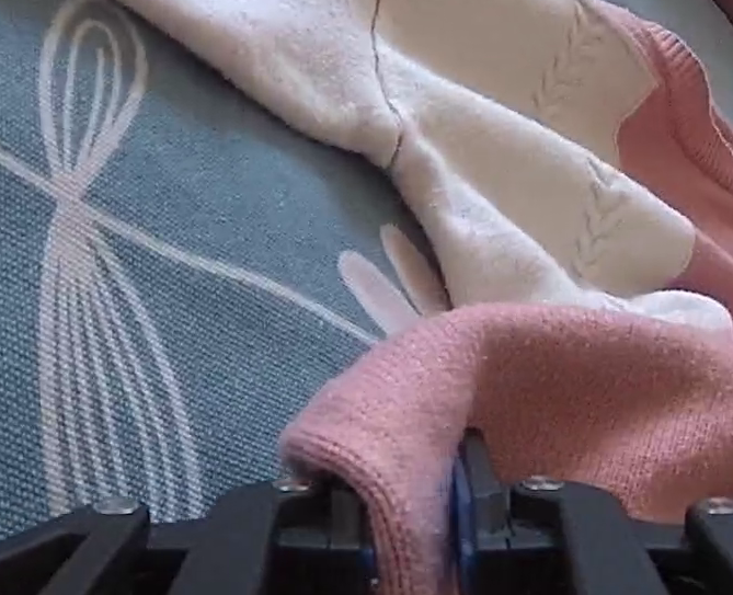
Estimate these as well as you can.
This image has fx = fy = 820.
Pixel 481,259 has a depth from the camera of 23 cm.
From the lens, pixel 273,92 is about 21 cm away.
In terms of distance to the camera, between pixel 518,402 and pixel 82,588 the larger belongs to pixel 518,402.
Looking through the camera, pixel 459,39 is about 29 cm away.
The direct distance between pixel 273,92 and pixel 459,39 works out to 11 cm.
Pixel 481,23 lies at roughly 29 cm from the camera.
